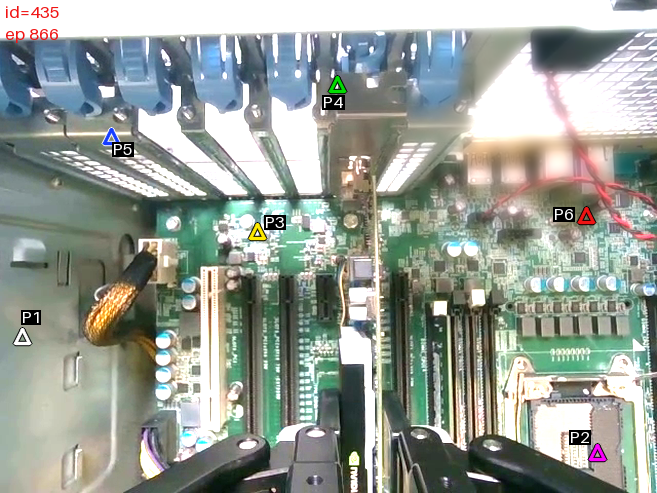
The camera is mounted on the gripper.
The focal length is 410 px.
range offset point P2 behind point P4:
10.1 centimeters
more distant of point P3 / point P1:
point P3
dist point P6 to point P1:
27.3 centimeters
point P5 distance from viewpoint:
12.2 centimeters
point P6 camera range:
22.7 centimeters
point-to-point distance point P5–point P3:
11.2 centimeters
